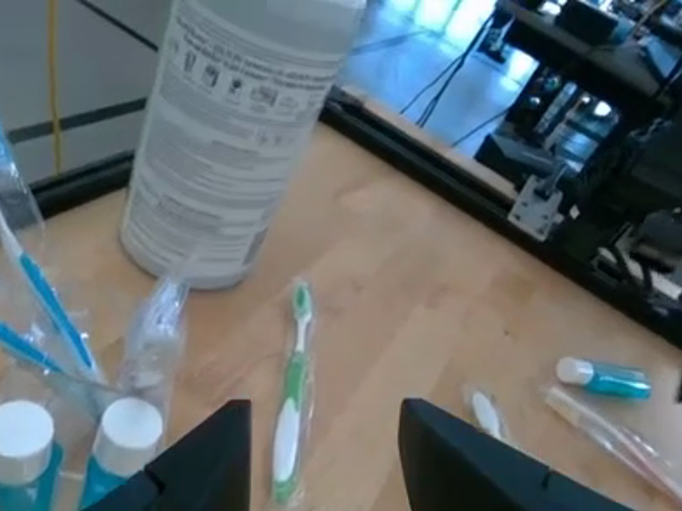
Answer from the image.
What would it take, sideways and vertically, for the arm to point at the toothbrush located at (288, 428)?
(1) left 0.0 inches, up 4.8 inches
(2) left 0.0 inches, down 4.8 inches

(2) left 0.0 inches, down 4.8 inches

